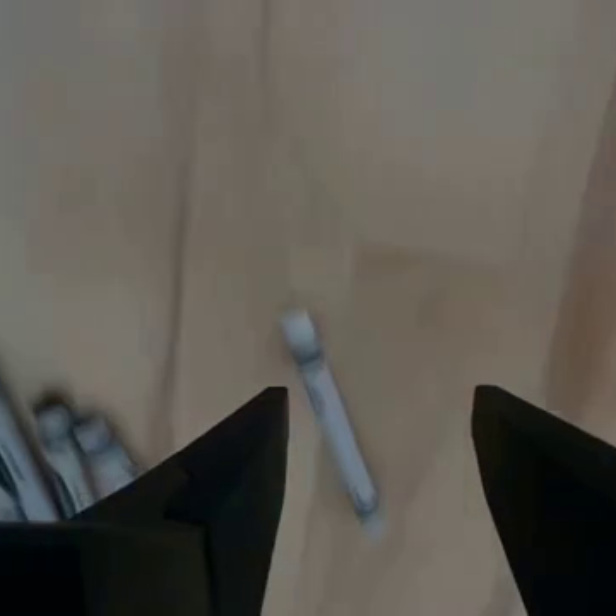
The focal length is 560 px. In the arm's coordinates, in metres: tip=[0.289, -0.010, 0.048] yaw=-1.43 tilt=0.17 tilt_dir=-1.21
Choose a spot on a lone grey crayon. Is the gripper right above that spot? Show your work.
Lone grey crayon: pixel (331, 416)
Going straight down, the gripper lands at: (334, 312)
Offset right in the picture ≈ -0.001 m
Offset up in the picture ≈ -0.035 m
Picture right, in the arm's axes = (cos(yaw), sin(yaw)) = (cos(-1.43), sin(-1.43)) = (0.140, -0.990)
Picture up, in the arm's axes = (-sin(yaw), cos(yaw)) = (0.990, 0.140)
Move = offset right × picture right + offset up × picture up = -0.001 × (0.140, -0.990) + (-0.035) × (0.990, 0.140) = (-0.035, -0.004) m
Target = tip + move = (0.289, -0.010) + (-0.035, -0.004) = (0.254, -0.014) m
Distance to move = √((-0.035)² + (-0.004)²) = 0.035 m
Lined up (within 0.02 m)? 0.035 ≥ 0.02, so no
